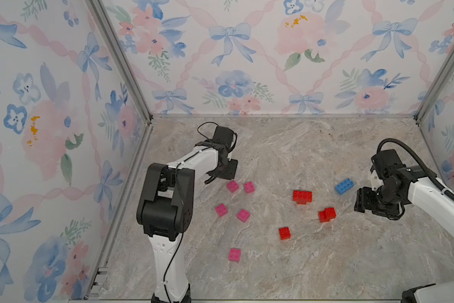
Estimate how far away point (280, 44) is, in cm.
101.5
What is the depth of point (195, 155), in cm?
67.3
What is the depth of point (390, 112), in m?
1.263
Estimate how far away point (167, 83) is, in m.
1.137
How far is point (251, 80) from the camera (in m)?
1.134
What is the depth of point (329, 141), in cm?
115.4
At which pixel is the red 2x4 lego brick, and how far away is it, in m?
(299, 197), 0.951 m
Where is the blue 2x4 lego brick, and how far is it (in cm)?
(344, 186), 99.3 cm
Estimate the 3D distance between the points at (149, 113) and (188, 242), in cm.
62.6
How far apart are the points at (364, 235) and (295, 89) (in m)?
0.608
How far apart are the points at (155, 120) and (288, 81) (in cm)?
60.1
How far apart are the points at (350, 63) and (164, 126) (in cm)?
79.0
